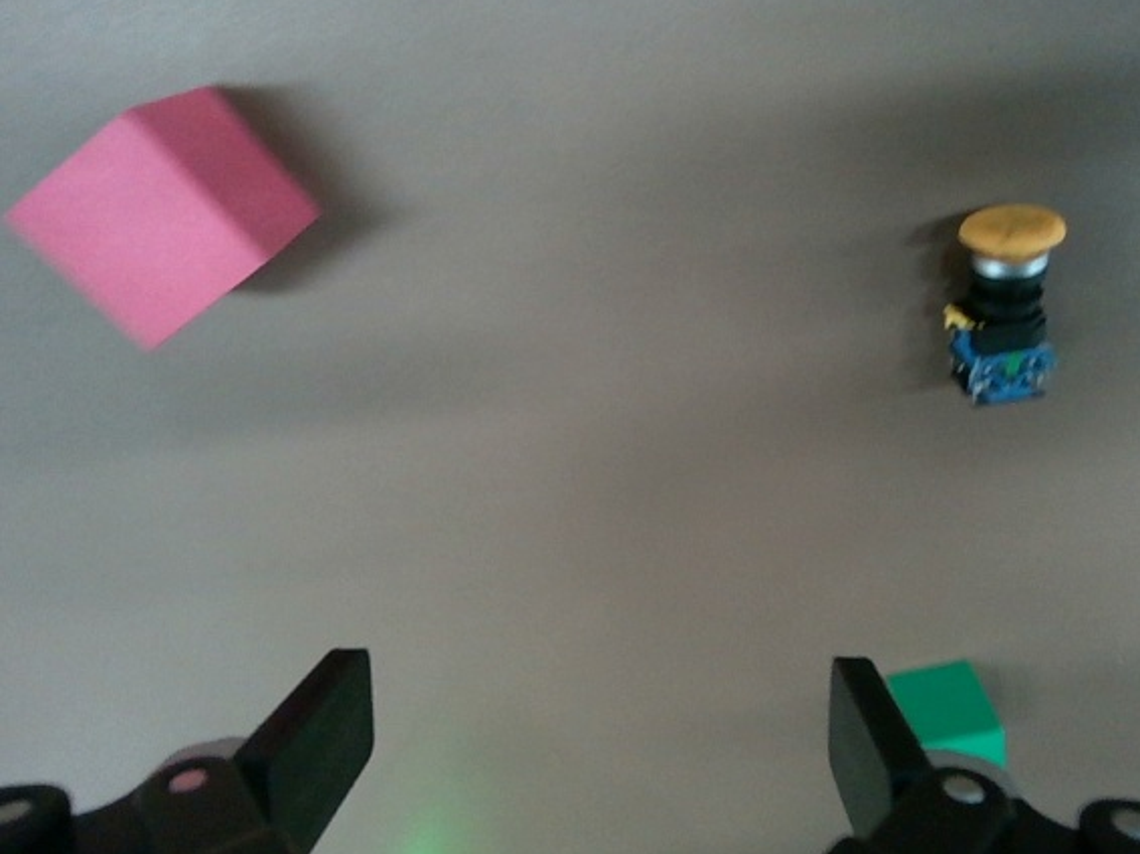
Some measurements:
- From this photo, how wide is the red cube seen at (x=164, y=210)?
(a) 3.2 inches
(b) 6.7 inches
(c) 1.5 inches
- a
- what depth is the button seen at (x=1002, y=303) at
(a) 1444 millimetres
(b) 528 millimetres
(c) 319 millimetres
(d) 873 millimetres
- c
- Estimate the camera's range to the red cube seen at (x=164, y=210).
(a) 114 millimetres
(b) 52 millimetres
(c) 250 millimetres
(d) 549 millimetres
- c
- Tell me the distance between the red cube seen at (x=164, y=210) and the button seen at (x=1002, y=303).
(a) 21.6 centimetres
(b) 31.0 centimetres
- b
